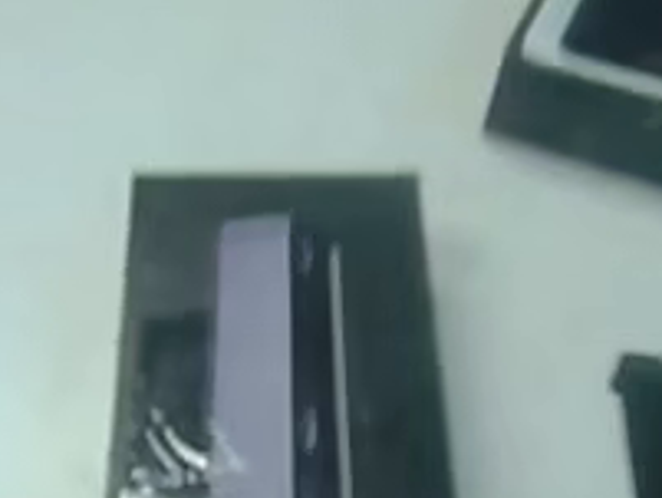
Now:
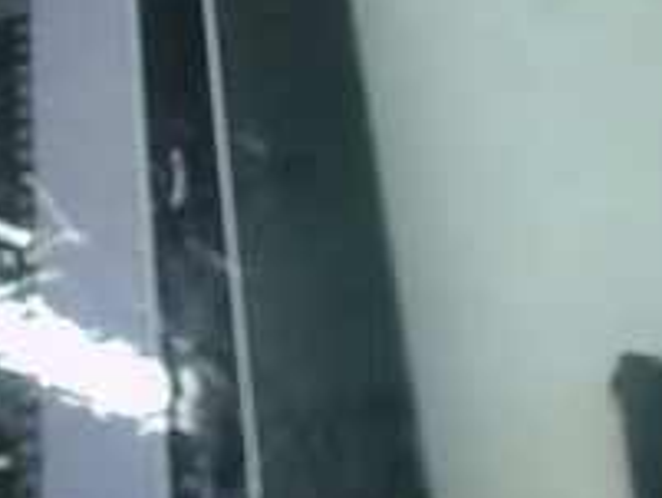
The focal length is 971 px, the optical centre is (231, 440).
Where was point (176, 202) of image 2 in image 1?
[309, 447]
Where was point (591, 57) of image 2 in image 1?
[604, 359]
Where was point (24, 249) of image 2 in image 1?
[203, 470]
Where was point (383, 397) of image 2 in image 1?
out of view
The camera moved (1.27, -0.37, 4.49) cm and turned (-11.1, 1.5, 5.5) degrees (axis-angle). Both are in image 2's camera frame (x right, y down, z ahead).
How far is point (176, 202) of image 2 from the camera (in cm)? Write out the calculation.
In image 1: (309, 447)
Lens distortion: small
With the camera's turn undone = (309, 447) rotated by (11.1, -1.5, -5.5) degrees = (276, 251)
Parallax in x = 276 - 176 = 100 px
Pixels from centre = 276 - 231 = 45 px
Depth = (focal length · move right - pixels from centre · move ahead) / parallax = (971 · 1.27 - 45 · 4.49) / 100 = (1233.17 - 202.05) / 100 = 1031.12 / 100 = 10.3 cm
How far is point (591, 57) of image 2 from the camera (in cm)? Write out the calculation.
In image 1: (604, 359)
Lens distortion: small
With the camera's turn undone = (604, 359) rotated by (11.1, -1.5, -5.5) degrees = (570, 130)
Parallax in y = 130 - 57 = 73 px
Pixels from centre = 130 - 440 = -310 px
Depth = (focal length · move down - pixels from centre · move ahead) / parallax = (971 · (-0.37) - (-310) · 4.49) / 73 = (-359.27 - (-1391.9)) / 73 = 1032.63 / 73 = 14.1 cm
